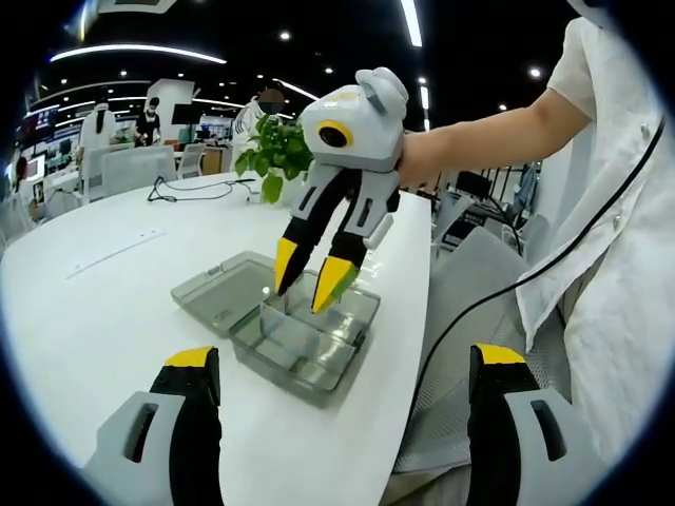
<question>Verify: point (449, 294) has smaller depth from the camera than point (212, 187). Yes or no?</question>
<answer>yes</answer>
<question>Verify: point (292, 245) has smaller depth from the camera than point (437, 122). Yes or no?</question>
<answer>yes</answer>
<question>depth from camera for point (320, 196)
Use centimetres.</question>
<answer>19.2</answer>
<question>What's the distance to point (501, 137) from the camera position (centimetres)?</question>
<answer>18.9</answer>
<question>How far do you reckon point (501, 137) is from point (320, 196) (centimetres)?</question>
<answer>22.8</answer>
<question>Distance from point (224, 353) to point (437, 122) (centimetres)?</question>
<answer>589.5</answer>
